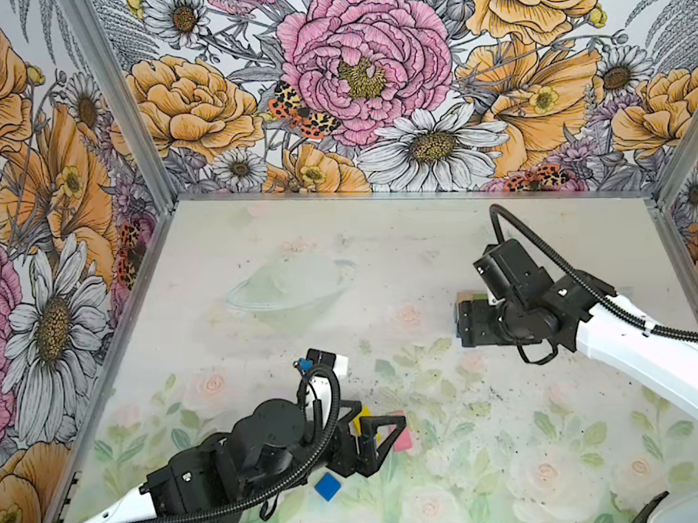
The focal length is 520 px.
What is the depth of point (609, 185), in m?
1.268
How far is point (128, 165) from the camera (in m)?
1.117
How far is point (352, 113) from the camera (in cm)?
110.6
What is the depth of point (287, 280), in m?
1.090
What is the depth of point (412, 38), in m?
0.982
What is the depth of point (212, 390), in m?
0.928
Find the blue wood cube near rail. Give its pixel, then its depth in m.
(328, 486), 0.821 m
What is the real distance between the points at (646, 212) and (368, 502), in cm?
88.5
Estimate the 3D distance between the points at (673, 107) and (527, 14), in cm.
40.2
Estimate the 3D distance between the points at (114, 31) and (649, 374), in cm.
102.7
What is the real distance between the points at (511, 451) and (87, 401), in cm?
76.6
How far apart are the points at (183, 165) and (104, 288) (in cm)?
34.0
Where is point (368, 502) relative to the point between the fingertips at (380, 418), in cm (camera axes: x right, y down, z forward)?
-2.2, 16.3, 9.6
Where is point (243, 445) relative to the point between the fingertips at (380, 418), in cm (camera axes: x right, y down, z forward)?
-13.0, -3.9, -19.9
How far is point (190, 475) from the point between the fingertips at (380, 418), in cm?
25.9
